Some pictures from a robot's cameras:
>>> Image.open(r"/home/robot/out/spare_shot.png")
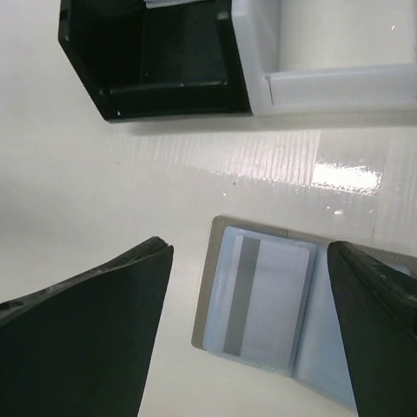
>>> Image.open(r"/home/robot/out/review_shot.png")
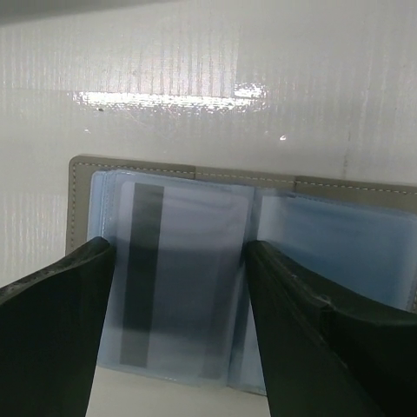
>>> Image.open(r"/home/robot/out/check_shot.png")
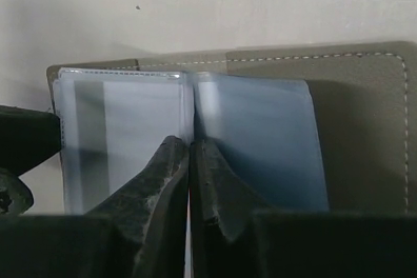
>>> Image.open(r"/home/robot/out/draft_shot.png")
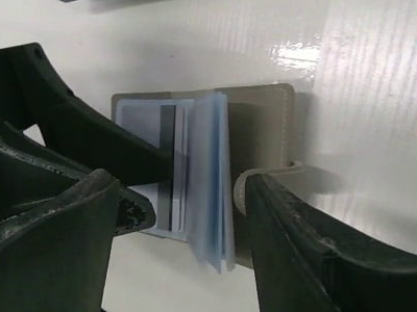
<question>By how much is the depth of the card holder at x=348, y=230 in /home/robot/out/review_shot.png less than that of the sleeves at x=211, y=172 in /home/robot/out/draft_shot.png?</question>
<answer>0.077 m.</answer>
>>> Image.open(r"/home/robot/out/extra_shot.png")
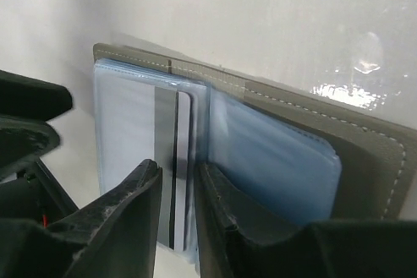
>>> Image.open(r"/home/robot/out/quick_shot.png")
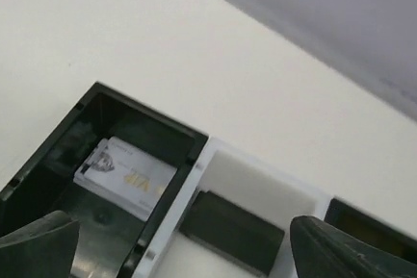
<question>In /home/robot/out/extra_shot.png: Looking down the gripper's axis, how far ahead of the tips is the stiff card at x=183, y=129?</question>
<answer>About 0.009 m.</answer>
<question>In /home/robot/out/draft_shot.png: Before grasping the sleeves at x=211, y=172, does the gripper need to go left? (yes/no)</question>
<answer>No.</answer>
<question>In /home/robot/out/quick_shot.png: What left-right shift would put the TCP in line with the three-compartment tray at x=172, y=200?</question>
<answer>Left by 0.011 m.</answer>
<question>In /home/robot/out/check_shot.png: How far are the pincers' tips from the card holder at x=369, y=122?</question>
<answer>About 0.063 m.</answer>
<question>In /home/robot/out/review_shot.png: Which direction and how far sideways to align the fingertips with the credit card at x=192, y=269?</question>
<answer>Right by 0.006 m.</answer>
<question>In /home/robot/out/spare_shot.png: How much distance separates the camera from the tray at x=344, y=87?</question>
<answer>About 0.211 m.</answer>
